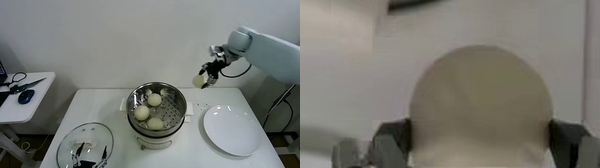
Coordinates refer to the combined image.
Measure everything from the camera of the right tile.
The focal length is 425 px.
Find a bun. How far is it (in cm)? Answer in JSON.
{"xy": [479, 103], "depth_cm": 22.6}
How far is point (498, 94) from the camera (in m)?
0.228
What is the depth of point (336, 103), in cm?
46.8
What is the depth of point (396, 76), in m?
0.489
